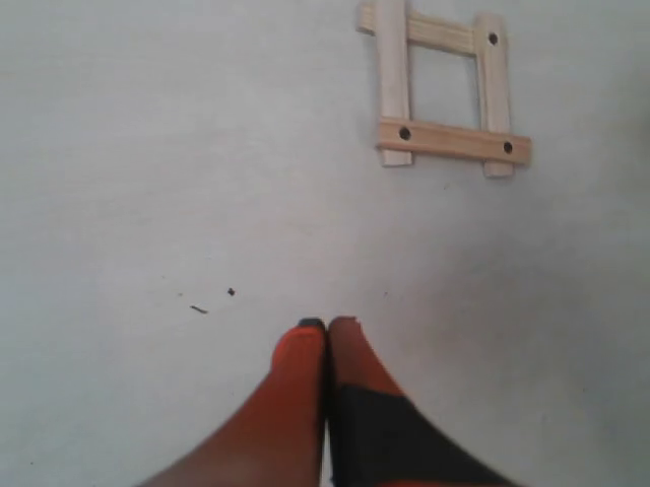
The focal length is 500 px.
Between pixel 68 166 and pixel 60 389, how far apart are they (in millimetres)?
102

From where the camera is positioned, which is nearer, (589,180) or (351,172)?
(351,172)

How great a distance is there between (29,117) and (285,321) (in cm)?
15.8

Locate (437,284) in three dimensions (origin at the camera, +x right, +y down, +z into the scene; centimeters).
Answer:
(6.9, 3.9, 30.5)

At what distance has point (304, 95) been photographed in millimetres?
291

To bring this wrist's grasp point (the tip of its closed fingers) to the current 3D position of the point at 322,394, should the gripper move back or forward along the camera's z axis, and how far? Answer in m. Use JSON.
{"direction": "back", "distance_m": 0.028}

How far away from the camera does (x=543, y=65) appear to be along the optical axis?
1.200 feet

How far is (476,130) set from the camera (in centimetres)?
31.6

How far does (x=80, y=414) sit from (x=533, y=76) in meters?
0.35

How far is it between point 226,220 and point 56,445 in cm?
12.6

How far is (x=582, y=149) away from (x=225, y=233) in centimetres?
26.8

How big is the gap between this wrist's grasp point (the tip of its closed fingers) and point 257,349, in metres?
0.15

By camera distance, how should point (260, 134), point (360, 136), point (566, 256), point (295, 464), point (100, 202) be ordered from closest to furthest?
point (295, 464)
point (100, 202)
point (260, 134)
point (360, 136)
point (566, 256)

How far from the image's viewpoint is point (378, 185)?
0.30 m

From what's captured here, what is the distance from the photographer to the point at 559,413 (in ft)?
1.06

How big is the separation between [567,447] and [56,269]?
1.042 ft

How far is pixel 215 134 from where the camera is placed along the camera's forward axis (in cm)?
26.8

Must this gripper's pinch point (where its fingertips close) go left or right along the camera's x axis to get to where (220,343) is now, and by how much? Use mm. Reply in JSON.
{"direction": "left", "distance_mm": 54}

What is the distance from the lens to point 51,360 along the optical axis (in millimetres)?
225

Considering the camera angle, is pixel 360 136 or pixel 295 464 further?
pixel 360 136

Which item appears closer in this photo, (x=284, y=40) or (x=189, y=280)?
(x=189, y=280)

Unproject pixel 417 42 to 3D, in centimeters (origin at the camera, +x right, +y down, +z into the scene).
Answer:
(6.0, -11.5, 32.1)

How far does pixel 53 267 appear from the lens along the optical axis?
23.1cm

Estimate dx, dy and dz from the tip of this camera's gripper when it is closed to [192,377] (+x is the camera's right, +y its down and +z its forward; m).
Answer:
(-0.066, 0.045, 0.126)

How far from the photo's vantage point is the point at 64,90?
243mm

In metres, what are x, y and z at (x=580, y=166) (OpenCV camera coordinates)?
(0.185, -0.039, 0.364)

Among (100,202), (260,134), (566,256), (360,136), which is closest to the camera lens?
(100,202)
